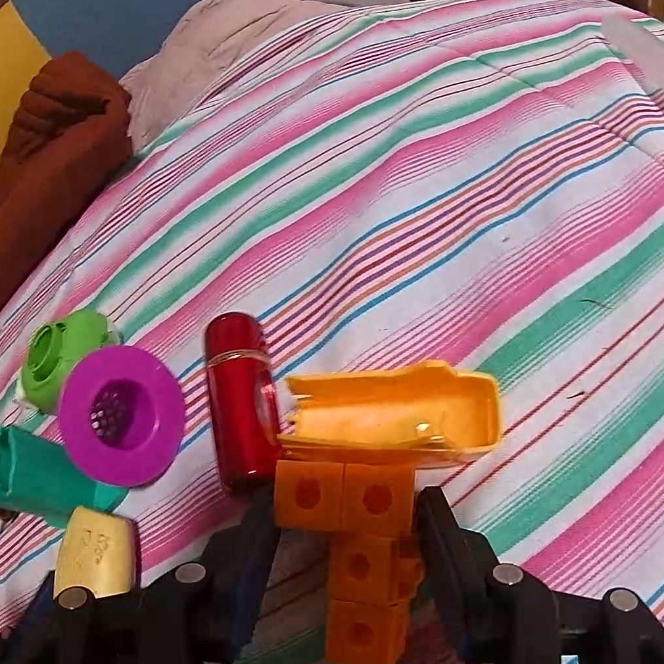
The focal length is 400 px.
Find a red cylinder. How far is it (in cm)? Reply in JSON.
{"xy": [244, 415], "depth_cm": 14.0}
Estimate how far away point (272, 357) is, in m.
0.165
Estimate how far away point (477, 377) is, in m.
0.118
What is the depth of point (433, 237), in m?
0.162
